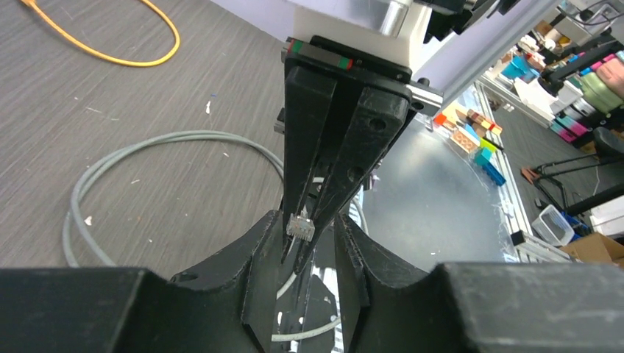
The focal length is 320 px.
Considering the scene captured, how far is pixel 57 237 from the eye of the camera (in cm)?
30.4

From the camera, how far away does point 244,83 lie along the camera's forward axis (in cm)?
55.5

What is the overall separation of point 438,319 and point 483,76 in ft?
4.281

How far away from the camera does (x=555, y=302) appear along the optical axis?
1.24 inches

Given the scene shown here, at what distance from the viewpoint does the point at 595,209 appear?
3.102 m

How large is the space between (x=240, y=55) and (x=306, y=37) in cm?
49.2

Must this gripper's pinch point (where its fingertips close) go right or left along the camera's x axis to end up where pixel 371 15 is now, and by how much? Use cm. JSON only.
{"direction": "right", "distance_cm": 2.3}

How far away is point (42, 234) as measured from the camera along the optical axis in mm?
300

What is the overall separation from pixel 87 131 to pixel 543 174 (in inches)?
142.82

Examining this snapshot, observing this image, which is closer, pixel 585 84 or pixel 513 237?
pixel 513 237

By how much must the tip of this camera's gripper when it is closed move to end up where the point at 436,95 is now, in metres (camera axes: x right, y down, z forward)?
(0.061, -0.057, 0.000)

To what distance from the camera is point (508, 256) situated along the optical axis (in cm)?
64.1

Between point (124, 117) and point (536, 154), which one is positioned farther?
point (536, 154)

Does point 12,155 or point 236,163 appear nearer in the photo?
point 12,155

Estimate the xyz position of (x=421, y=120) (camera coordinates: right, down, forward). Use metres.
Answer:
(0.269, -0.144, 0.781)

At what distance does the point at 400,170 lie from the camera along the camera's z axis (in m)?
0.627

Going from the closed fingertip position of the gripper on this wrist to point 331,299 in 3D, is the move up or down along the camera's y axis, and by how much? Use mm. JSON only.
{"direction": "down", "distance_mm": 135}

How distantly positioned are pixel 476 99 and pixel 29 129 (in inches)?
43.11

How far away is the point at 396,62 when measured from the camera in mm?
143

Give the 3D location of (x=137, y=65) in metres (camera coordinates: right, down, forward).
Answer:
(-0.255, -0.167, 0.462)

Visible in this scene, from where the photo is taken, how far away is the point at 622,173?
3.315m

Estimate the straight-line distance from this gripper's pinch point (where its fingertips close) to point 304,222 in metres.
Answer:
0.031

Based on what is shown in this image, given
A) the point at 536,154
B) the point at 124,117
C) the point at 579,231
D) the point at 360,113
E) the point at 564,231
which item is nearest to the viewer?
the point at 360,113

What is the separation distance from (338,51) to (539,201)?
3293mm

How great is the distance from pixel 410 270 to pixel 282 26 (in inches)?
27.76

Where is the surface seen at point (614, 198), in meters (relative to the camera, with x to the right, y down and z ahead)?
(2.624, 0.170, 2.725)

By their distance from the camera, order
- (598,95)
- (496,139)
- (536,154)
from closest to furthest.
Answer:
1. (496,139)
2. (536,154)
3. (598,95)
